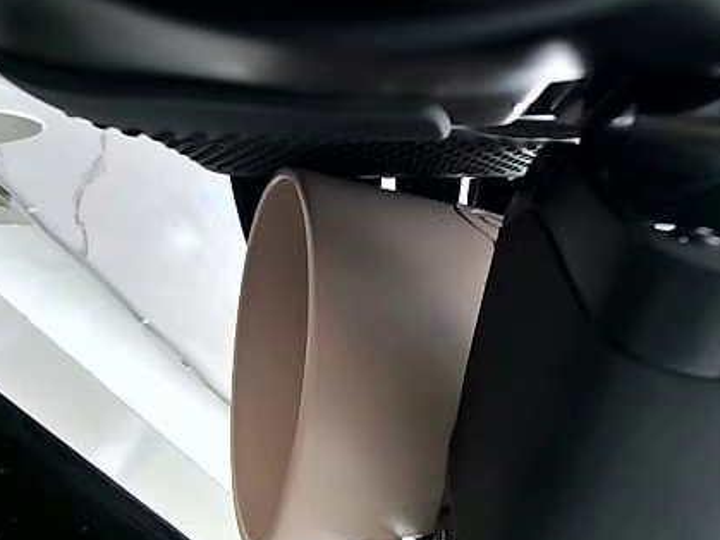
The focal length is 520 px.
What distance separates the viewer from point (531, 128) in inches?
2.73

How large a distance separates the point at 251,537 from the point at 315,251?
0.241ft

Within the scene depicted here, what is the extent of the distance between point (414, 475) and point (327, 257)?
0.134ft

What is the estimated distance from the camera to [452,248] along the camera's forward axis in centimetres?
9.8

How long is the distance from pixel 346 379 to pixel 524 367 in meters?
0.032

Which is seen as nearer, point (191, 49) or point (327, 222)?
point (191, 49)

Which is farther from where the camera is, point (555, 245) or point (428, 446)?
point (428, 446)

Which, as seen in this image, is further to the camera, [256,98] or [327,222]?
[327,222]

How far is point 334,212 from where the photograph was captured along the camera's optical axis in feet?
0.316

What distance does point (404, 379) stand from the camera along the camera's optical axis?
3.50 inches

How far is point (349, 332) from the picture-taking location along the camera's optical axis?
8.9 cm

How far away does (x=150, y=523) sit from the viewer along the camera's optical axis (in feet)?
1.290

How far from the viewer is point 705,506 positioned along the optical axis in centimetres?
6.0

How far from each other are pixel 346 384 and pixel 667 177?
56mm

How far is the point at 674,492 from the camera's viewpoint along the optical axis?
0.197ft

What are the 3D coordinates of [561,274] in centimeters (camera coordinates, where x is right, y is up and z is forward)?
(2.3, -0.1, 5.9)

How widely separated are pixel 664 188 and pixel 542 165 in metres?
0.014

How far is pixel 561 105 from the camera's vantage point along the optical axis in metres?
0.060

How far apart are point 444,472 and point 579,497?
30 millimetres

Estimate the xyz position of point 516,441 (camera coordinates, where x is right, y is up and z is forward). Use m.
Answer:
(0.021, -0.023, 0.068)

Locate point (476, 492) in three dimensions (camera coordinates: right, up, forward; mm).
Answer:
(18, -33, 77)
